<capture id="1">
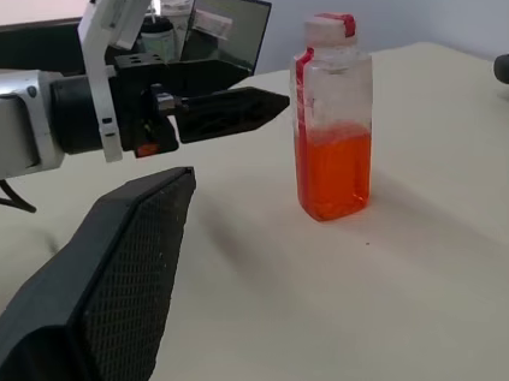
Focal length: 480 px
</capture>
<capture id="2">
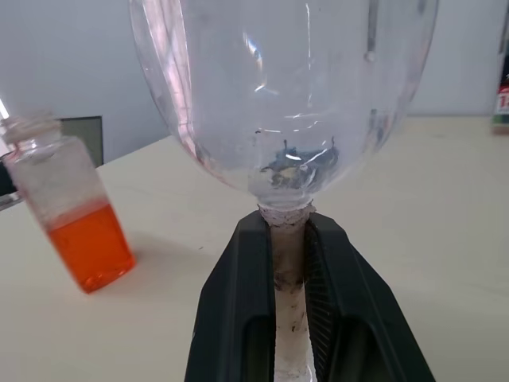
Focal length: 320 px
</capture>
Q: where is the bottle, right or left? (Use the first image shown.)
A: right
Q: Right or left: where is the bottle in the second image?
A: left
